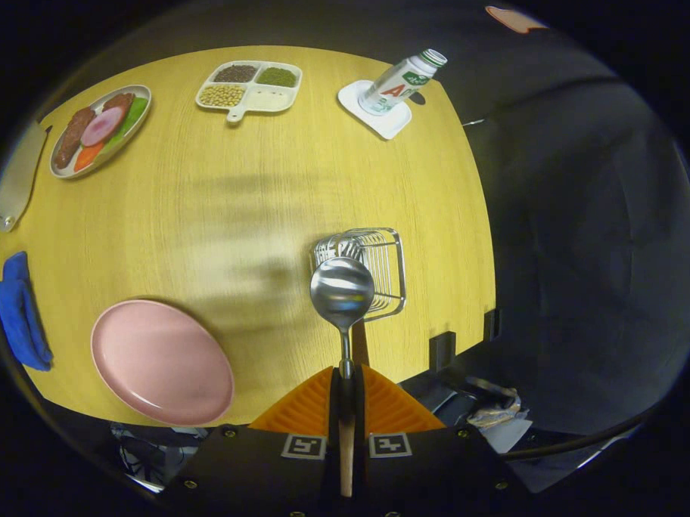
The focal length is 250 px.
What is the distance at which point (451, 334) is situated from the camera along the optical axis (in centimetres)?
43.3

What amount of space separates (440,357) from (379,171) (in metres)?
0.410

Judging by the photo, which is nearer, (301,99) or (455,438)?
(455,438)

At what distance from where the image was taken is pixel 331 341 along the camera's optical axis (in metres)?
0.342

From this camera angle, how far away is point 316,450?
2.22 inches

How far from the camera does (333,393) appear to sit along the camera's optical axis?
105mm

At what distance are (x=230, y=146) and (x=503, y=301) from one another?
1097 millimetres

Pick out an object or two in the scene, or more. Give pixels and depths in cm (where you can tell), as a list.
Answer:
- spoon [341,292]: 13.5 cm
- bottle [402,82]
- pink plate [161,361]: 23.2 cm
- table [223,203]: 29.2 cm
- blue cloth [20,312]
- wire cutlery holder [382,271]

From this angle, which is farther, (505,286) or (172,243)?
(505,286)

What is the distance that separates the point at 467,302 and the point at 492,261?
148 millimetres

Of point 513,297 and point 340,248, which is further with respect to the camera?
point 513,297

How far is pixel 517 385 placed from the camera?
2.814 ft

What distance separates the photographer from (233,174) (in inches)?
11.80

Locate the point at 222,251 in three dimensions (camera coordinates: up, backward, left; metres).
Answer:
(0.012, -0.289, 0.156)

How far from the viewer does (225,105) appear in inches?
10.97

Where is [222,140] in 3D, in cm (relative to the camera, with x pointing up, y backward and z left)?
(20.1, -29.4, 18.0)

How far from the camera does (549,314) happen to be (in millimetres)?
696

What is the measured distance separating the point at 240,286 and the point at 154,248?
0.437 ft
